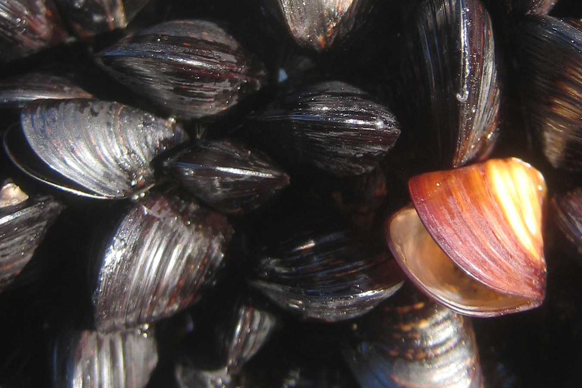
<question>what is distance of the orange mussel shell located at (475,237) to the camera
In cm, please. Leave out the unit.</question>
<answer>13.9</answer>
